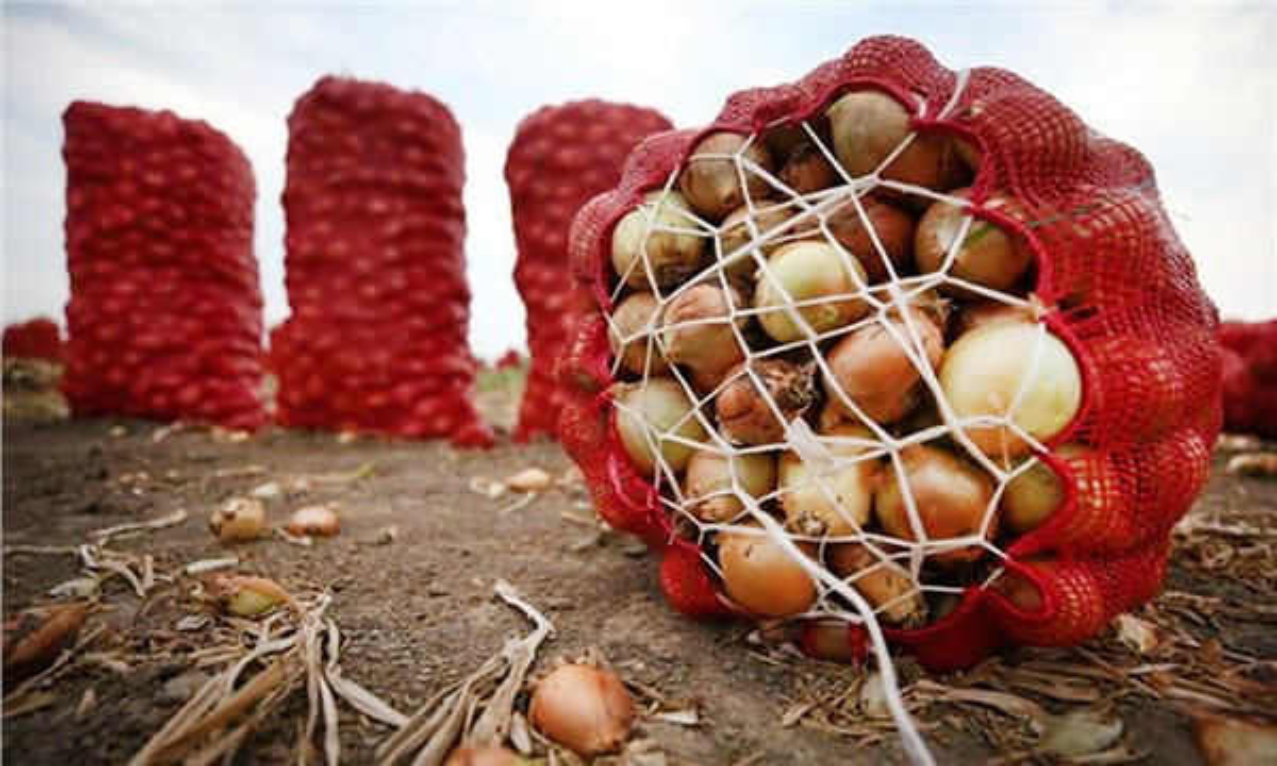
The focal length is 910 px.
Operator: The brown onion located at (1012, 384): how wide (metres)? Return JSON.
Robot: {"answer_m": 0.078}
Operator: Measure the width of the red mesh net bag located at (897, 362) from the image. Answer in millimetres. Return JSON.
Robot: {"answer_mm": 381}
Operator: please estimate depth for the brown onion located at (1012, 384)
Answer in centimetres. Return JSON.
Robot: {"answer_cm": 48.3}
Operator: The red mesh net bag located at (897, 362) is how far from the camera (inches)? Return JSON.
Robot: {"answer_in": 19.6}
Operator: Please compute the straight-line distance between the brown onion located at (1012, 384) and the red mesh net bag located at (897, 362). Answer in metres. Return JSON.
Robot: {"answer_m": 0.060}
